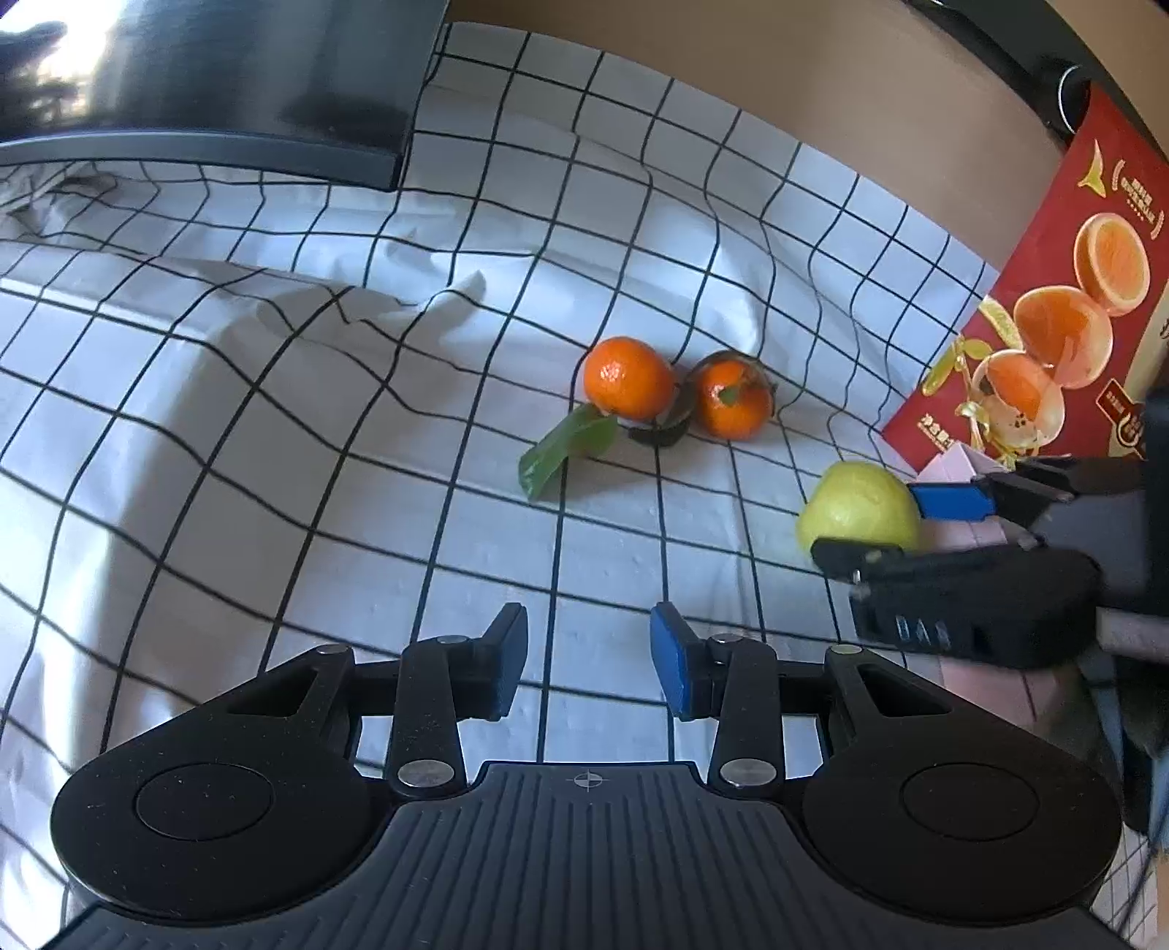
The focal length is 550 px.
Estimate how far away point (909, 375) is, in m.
0.388
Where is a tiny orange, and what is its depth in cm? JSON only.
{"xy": [627, 377], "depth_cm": 25.6}
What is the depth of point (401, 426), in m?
0.229
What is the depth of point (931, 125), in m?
0.259
